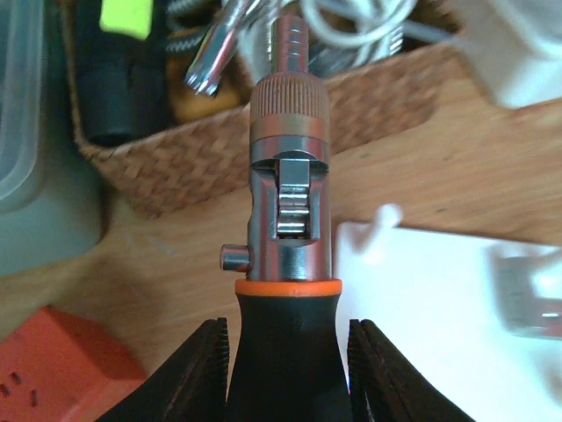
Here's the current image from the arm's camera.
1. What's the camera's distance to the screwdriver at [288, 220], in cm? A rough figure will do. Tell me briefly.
The screwdriver at [288, 220] is at a depth of 8 cm.
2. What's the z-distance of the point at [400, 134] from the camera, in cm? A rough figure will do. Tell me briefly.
Looking through the camera, the point at [400, 134] is about 31 cm away.
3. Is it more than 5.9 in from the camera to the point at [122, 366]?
Yep
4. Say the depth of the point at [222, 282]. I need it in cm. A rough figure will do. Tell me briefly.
The range from the camera to the point at [222, 282] is 25 cm.
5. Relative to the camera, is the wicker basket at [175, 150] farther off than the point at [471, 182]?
Nope
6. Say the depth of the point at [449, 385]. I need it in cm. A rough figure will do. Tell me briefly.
The point at [449, 385] is at a depth of 20 cm.
